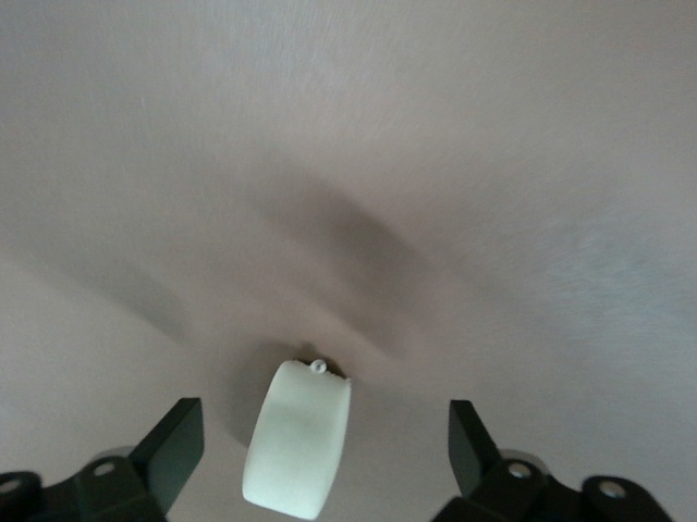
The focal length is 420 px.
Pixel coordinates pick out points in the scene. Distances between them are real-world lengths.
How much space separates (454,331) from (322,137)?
95mm

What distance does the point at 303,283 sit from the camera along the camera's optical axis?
0.177 metres

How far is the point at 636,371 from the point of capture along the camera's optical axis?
0.177 meters

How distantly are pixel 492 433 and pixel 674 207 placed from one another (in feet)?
0.392

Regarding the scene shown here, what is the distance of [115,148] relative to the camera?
16.5cm

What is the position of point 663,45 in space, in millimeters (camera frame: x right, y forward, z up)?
(104, 139, 73)

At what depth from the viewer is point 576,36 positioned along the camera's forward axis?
141 millimetres

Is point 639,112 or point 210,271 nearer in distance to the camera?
point 639,112

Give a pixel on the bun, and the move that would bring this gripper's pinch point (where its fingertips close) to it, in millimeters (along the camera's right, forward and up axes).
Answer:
(300, 440), offset (-9, -5, -4)

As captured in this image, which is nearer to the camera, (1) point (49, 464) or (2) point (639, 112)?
(2) point (639, 112)

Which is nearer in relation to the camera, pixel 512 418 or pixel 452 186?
pixel 452 186

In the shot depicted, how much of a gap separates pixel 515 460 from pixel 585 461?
116 mm

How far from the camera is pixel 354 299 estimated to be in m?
0.177

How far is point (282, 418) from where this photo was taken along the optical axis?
0.161 meters

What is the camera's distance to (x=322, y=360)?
0.615 ft

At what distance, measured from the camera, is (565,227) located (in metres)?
0.161

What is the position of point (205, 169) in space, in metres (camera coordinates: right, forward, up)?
(-0.058, 0.165, 0.038)

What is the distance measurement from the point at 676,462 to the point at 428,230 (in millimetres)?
158
